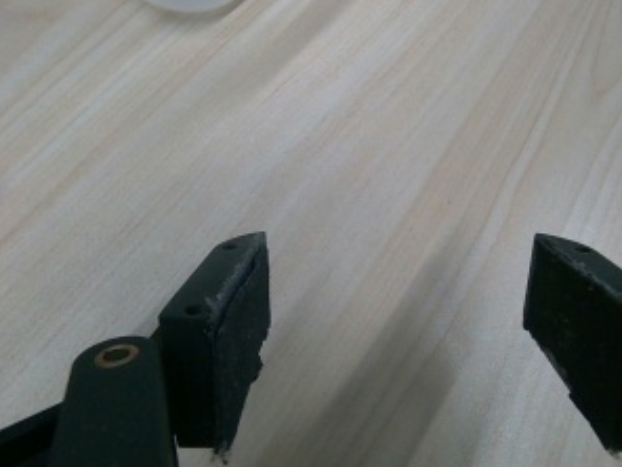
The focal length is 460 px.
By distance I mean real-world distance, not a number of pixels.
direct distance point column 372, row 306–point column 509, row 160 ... 7.1 centimeters
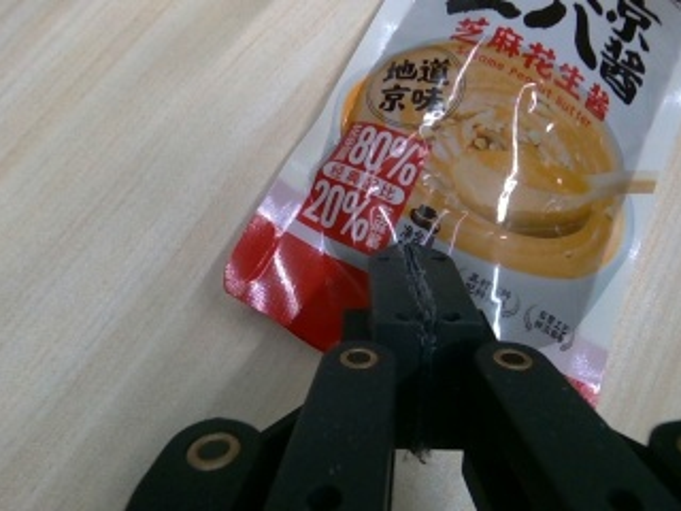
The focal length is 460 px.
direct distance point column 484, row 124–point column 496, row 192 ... 1.7 centimeters
